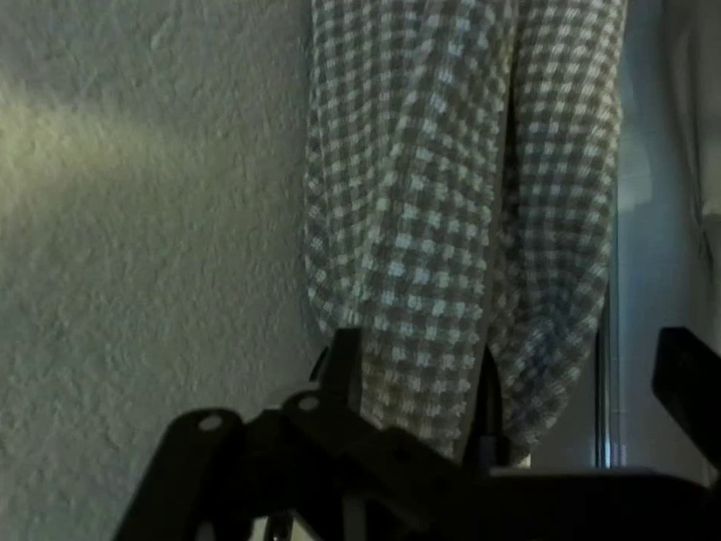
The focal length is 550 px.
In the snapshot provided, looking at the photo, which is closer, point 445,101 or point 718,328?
point 445,101

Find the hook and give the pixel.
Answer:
(491, 406)

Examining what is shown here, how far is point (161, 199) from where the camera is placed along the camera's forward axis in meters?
0.197

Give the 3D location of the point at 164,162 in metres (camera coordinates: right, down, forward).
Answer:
(-0.068, -0.038, 0.199)

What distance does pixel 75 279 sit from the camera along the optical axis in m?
0.172

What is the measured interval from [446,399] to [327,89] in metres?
0.126

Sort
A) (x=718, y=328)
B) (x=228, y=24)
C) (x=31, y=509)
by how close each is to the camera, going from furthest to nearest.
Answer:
1. (x=718, y=328)
2. (x=228, y=24)
3. (x=31, y=509)

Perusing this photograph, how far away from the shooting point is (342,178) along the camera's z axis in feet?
0.683

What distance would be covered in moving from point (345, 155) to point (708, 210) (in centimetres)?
83.0

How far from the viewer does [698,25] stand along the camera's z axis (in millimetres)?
921

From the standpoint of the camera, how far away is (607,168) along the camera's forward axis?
7.91 inches

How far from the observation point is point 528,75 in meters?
0.214

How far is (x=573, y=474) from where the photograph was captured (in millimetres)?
93

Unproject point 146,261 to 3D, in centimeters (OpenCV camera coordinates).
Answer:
(-7.1, -0.3, 19.0)

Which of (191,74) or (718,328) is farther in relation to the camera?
(718,328)

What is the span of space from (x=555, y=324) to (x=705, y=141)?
846 mm

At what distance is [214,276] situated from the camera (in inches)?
8.28

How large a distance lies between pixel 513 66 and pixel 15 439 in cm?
21.0
